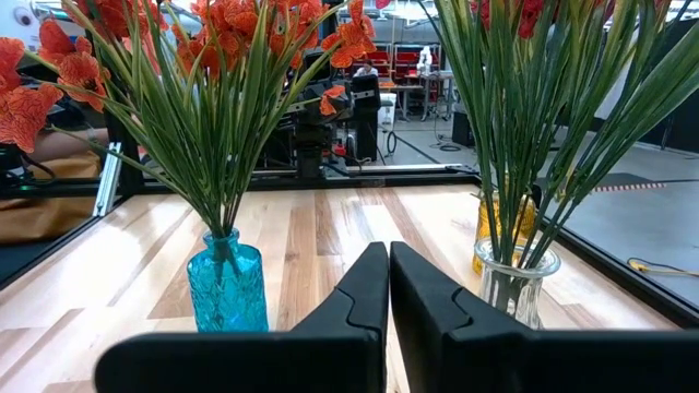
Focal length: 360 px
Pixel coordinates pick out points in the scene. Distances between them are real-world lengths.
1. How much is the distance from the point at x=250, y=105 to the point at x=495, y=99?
0.174 metres.
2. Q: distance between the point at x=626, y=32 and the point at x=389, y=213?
0.430 metres.
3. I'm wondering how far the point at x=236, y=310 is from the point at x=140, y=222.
0.362 metres.
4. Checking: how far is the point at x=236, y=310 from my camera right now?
0.302 metres.
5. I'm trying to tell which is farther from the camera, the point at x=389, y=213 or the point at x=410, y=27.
The point at x=410, y=27.
